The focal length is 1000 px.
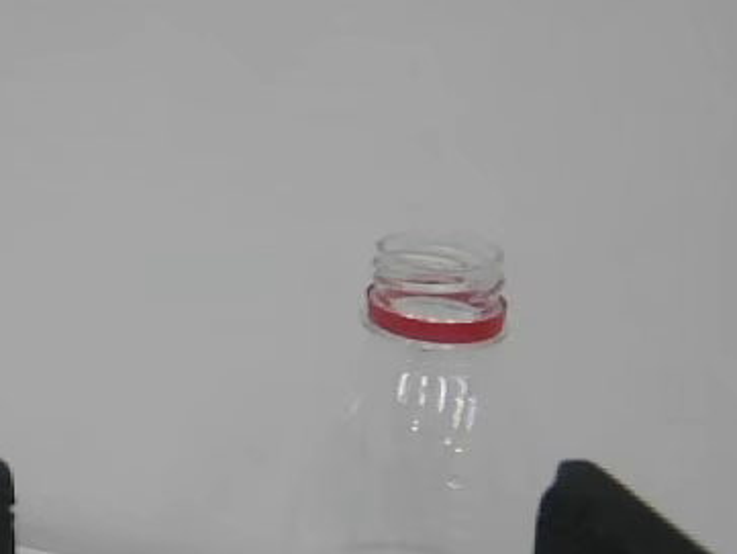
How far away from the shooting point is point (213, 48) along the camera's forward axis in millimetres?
404

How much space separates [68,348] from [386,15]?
0.21 m

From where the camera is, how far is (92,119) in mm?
423

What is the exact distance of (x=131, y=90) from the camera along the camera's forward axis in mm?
416

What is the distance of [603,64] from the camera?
0.38 m

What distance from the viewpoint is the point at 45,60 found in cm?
42.0

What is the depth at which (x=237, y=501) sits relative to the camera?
0.46 metres

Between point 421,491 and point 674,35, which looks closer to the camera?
point 421,491

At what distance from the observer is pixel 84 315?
45.1cm

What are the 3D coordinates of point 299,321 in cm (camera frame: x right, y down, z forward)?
(-3.0, 1.9, 42.8)

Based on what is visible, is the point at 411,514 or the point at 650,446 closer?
the point at 411,514

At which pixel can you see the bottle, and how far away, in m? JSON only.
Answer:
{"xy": [427, 514], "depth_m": 0.238}

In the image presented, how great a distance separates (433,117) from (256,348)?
0.13 m

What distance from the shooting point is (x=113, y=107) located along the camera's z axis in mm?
420

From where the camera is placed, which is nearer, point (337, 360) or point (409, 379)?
point (409, 379)

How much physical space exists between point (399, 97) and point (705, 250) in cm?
12.8

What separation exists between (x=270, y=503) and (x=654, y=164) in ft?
0.73

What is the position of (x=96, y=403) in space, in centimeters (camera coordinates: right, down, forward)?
(-12.8, 6.0, 46.4)
